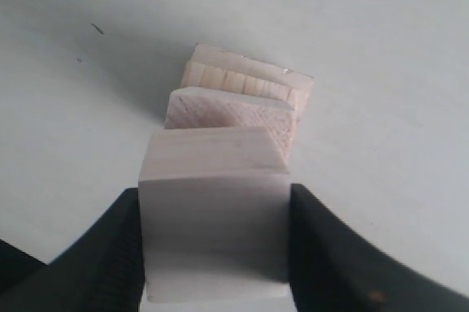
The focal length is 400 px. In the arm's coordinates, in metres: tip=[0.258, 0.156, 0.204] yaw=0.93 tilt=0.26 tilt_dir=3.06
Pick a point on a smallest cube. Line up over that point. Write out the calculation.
Smallest cube: at (214, 210)
Spot straight below the gripper: (212, 217)
Gap right in the picture ~ 0.002 m
Gap up in the picture ~ 0.008 m
Picture right, in the arm's axes = (cos(yaw), sin(yaw)) = (cos(0.93), sin(0.93)) = (0.598, 0.802)
Picture up, in the arm's axes = (-sin(yaw), cos(yaw)) = (-0.802, 0.598)
Move = gap right * picture right + gap up * picture up = 0.002 * (0.598, 0.802) + 0.008 * (-0.802, 0.598) = (-0.005, 0.006) m
Goal = tip + move = (0.258, 0.156) + (-0.005, 0.006) = (0.253, 0.162) m
Distance to move = sqrt((-0.005)**2 + 0.006**2) = 0.008 m
Lined up to begin with (within 0.02 m)? 0.008 < 0.02, so yes
